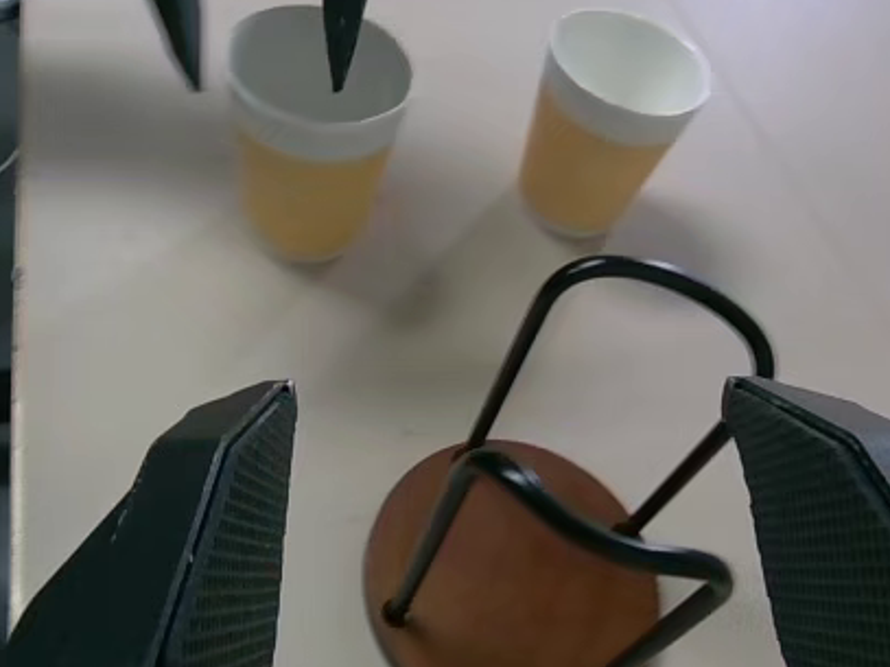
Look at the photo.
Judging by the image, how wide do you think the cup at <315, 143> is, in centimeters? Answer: roughly 5.8 centimeters
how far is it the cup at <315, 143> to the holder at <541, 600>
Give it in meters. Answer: roughly 0.181 meters
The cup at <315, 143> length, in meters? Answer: roughly 0.099 meters
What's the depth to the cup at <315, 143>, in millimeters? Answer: roughly 315 millimeters
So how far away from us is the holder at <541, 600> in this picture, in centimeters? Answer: roughly 29.8 centimeters
